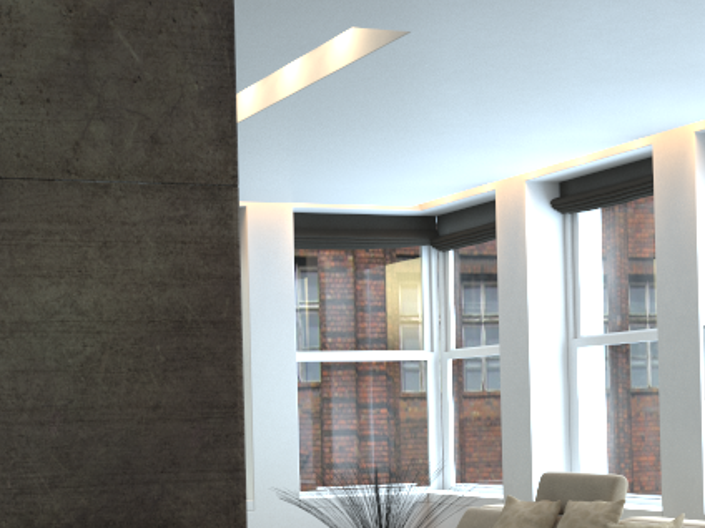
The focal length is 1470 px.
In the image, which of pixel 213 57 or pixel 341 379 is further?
pixel 341 379

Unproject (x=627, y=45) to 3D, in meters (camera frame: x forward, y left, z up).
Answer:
(7.09, -1.24, 0.99)

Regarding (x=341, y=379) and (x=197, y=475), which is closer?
(x=197, y=475)

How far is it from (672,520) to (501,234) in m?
3.83

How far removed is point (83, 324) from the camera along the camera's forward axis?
13.3ft

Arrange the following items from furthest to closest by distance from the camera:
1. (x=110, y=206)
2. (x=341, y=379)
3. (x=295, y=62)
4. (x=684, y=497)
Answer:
(x=341, y=379), (x=684, y=497), (x=295, y=62), (x=110, y=206)

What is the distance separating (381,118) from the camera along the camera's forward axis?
8491 millimetres

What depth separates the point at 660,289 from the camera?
960 cm

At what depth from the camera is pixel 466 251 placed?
12449mm

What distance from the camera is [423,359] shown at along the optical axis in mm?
12616

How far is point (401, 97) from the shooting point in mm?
7949

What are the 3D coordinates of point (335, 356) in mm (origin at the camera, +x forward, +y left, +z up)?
(12256, 145, -764)

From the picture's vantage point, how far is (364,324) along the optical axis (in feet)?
40.9

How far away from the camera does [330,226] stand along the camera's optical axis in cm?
1228

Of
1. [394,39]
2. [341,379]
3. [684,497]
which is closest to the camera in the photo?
[394,39]

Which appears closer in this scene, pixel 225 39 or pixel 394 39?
pixel 225 39

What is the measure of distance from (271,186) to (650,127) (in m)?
2.86

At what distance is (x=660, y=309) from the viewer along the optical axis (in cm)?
959

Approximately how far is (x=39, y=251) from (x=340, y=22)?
2.71 meters

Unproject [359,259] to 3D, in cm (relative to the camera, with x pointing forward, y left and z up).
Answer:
(1250, -6, 3)

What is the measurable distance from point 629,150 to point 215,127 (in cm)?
607

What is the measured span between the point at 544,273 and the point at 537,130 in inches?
84.7

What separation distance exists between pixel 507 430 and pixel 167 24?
7.32 meters
